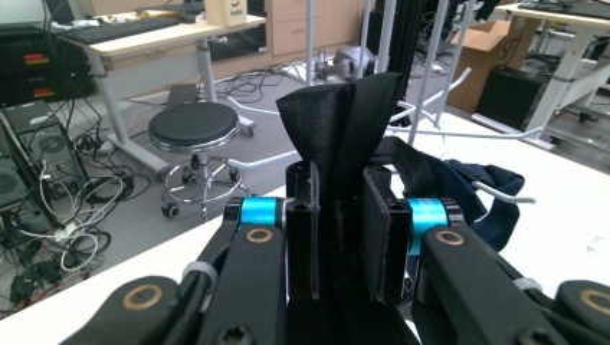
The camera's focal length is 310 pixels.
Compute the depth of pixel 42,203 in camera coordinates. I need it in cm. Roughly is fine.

118 cm.

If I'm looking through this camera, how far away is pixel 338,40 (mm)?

3164 mm.

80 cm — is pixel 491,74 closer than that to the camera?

Nope.

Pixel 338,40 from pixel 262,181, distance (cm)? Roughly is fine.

222 cm.

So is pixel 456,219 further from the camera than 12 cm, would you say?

Nope.

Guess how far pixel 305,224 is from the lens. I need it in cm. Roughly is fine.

8 cm.

